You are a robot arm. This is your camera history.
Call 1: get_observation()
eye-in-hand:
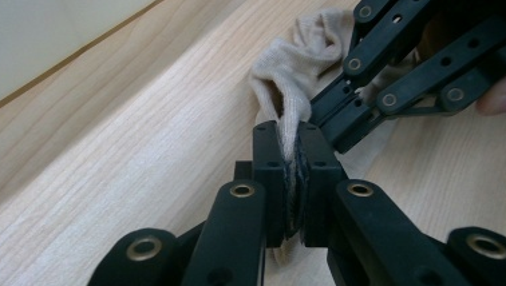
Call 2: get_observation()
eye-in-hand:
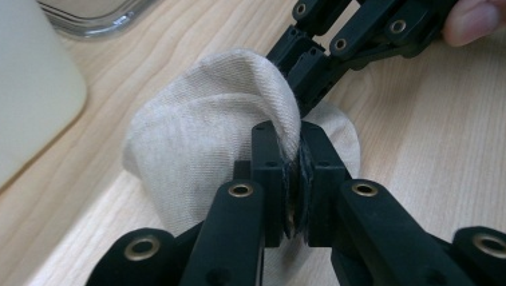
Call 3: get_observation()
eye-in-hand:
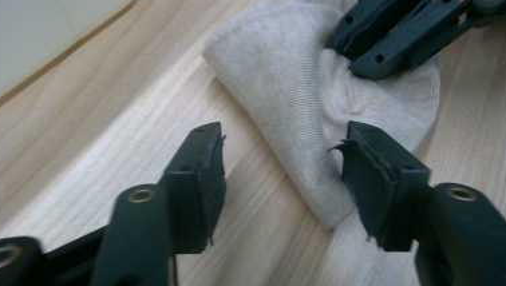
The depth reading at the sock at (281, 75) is 10.6 cm.
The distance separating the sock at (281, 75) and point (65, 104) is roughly 9.1 cm.
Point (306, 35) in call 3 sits 10.8 cm from the camera.
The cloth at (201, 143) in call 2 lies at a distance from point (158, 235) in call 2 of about 4.3 cm.
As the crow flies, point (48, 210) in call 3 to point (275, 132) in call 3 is 8.5 cm.
